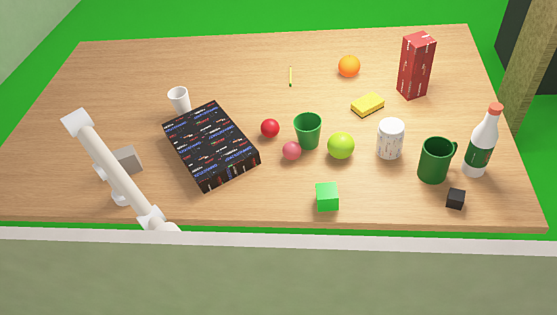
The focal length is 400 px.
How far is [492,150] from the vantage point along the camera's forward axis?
3.372 ft

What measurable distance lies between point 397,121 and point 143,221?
72.6 cm

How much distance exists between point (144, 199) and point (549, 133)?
225.3cm

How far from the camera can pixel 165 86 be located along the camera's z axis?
1.540 metres

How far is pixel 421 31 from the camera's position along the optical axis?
123.4 cm

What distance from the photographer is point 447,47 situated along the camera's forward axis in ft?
4.943

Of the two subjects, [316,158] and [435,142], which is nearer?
[435,142]

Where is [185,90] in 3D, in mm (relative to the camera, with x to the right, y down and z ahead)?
(-312, -224, 1354)

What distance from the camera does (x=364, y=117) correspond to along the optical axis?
51.15 inches

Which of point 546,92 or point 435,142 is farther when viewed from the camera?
point 546,92

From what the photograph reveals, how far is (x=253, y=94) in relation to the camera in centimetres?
144.8

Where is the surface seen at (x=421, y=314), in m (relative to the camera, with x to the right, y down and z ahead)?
(0.220, 0.241, 0.620)

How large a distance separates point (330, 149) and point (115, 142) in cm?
72.6

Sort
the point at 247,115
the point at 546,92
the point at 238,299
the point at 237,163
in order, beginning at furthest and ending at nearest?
the point at 546,92, the point at 247,115, the point at 237,163, the point at 238,299

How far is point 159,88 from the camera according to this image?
153.6cm

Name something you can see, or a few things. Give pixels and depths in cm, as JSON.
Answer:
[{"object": "block", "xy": [327, 196], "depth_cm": 104.4}, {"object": "ball", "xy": [291, 150], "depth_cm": 117.6}, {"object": "mug", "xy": [433, 165], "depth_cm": 104.4}, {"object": "box", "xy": [211, 146], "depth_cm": 121.6}]

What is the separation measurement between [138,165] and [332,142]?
591mm

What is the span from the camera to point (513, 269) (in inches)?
19.39
